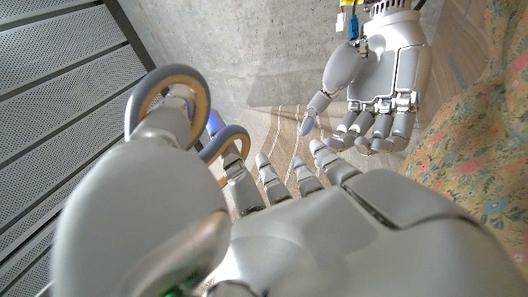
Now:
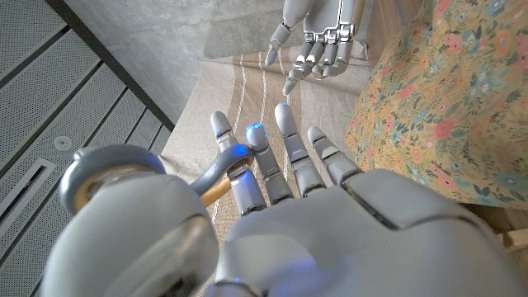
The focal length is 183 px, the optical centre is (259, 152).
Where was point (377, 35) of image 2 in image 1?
[429, 98]
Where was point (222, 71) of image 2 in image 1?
[259, 118]
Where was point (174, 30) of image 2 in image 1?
[225, 81]
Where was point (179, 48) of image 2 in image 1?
[226, 96]
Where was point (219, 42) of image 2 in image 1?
[261, 93]
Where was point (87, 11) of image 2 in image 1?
[163, 64]
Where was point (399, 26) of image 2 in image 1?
[457, 89]
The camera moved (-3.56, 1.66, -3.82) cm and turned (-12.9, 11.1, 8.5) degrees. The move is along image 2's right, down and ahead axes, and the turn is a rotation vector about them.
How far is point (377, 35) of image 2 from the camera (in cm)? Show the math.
Same point in image 1: (429, 98)
Lens distortion: small, but non-square pixels can throw off triangulation
Depth by eye ≈ 68.5 cm
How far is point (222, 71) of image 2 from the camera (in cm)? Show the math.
Same point in image 1: (259, 118)
Lens distortion: small, but non-square pixels can throw off triangulation
Depth by eye ≈ 100.4 cm
